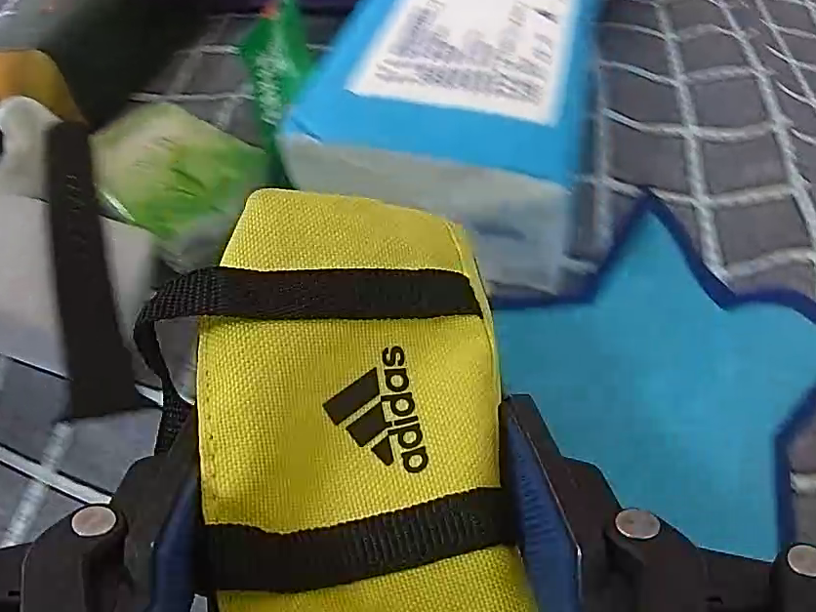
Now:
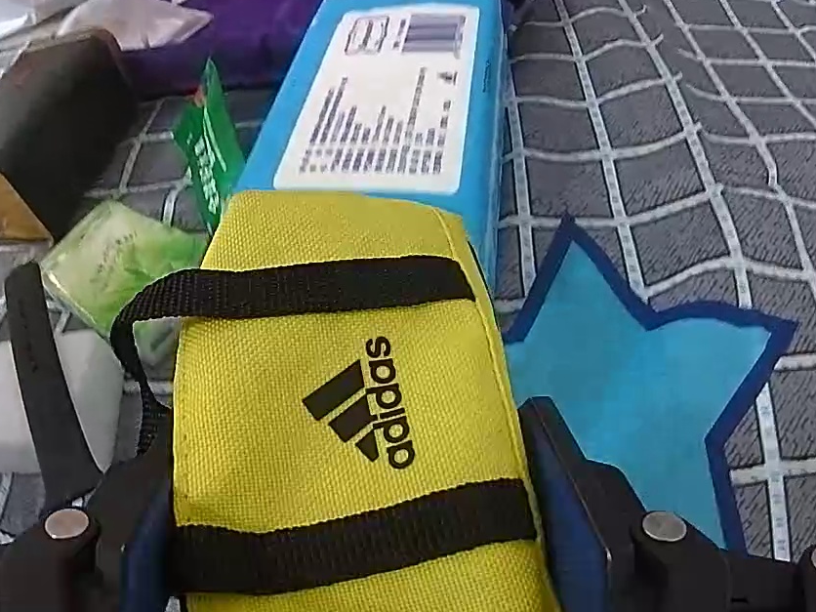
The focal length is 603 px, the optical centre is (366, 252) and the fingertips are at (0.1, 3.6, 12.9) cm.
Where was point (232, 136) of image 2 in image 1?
[304, 51]
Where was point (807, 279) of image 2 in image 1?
out of view
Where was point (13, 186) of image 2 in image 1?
[59, 70]
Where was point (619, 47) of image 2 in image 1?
[710, 32]
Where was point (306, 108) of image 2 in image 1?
[390, 26]
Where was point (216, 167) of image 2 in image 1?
[284, 78]
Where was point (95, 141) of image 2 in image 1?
[152, 44]
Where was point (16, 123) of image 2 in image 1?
[71, 14]
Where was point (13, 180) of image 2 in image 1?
[60, 63]
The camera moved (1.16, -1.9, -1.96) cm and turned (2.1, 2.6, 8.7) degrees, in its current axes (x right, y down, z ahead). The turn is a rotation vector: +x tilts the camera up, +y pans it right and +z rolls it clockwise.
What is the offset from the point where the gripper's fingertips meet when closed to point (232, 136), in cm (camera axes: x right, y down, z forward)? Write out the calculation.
Same point in image 1: (304, 51)
Lens distortion: too large to triangulate
Estimated depth: about 26.1 cm
Right of the camera: about -6.0 cm
Down from the camera: about -5.2 cm
From the fingertips = (right, down, depth) - fingertips = (-6.0, -5.2, 26.1) - (0.1, 3.6, 12.9) = (-6.1, -8.8, 13.2) cm
Is that point where the fingertips would close? no
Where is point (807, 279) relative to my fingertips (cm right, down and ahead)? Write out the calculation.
Same point in image 1: out of view, so can't triangulate
Estimated depth: about 19.5 cm
Right of the camera: about 17.8 cm
Down from the camera: about 1.1 cm
From the fingertips = (right, down, depth) - fingertips = (17.8, 1.1, 19.5) - (0.1, 3.6, 12.9) = (17.7, -2.5, 6.6) cm
Is that point where the fingertips would close? no
